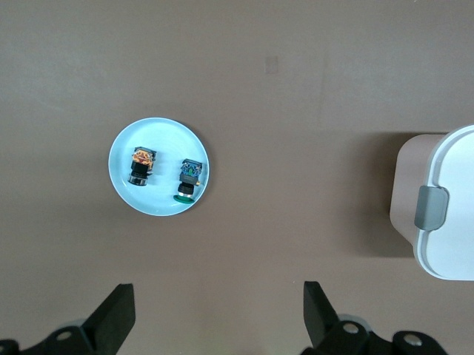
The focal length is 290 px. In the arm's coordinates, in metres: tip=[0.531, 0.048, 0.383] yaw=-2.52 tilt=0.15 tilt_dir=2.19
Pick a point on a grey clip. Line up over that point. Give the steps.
Grey clip: at (432, 207)
Where the gripper would land: (234, 164)
Error right in the picture ~ 0.286 m
Error up in the picture ~ -0.039 m
Picture right, in the arm's axes = (cos(yaw), sin(yaw)) = (cos(-2.52), sin(-2.52)) = (-0.813, -0.582)
Picture up, in the arm's axes = (-sin(yaw), cos(yaw)) = (0.582, -0.813)
Move = error right * picture right + error up * picture up = 0.286 * (-0.813, -0.582) + (-0.039) * (0.582, -0.813) = (-0.255, -0.135) m
Goal = tip + move = (0.531, 0.048) + (-0.255, -0.135) = (0.276, -0.087) m
Distance to move = sqrt((-0.255)**2 + (-0.135)**2) = 0.289 m
Lined up before moving (within 0.02 m)? 0.289 >= 0.02, so no
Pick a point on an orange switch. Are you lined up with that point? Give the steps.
Orange switch: at (142, 165)
Where the gripper would land: (234, 164)
Error right in the picture ~ -0.164 m
Error up in the picture ~ 0.007 m
Picture right, in the arm's axes = (cos(yaw), sin(yaw)) = (cos(-2.52), sin(-2.52)) = (-0.813, -0.582)
Picture up, in the arm's axes = (-sin(yaw), cos(yaw)) = (0.582, -0.813)
Move = error right * picture right + error up * picture up = -0.164 * (-0.813, -0.582) + 0.007 * (0.582, -0.813) = (0.137, 0.090) m
Goal = tip + move = (0.531, 0.048) + (0.137, 0.090) = (0.668, 0.138) m
Distance to move = sqrt(0.137**2 + 0.090**2) = 0.164 m
Lined up (within 0.02 m)? 0.164 >= 0.02, so no
